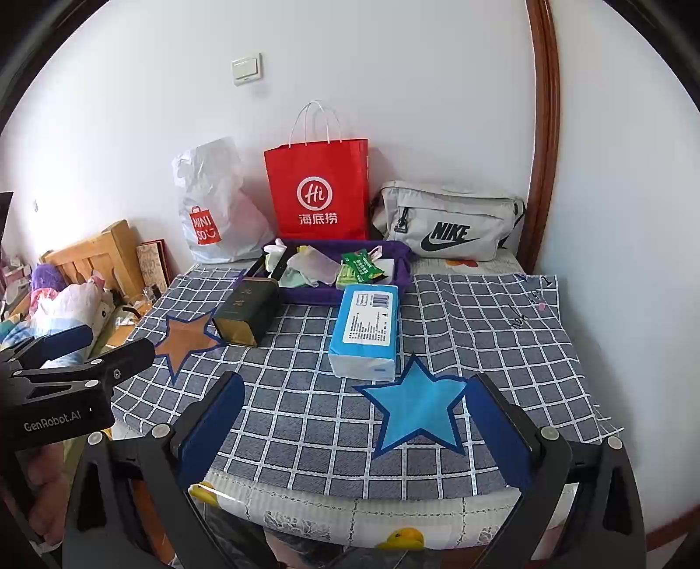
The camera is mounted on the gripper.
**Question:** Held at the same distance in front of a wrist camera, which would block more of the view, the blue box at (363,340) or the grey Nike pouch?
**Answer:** the grey Nike pouch

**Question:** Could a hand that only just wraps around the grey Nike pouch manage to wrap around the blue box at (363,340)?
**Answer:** yes

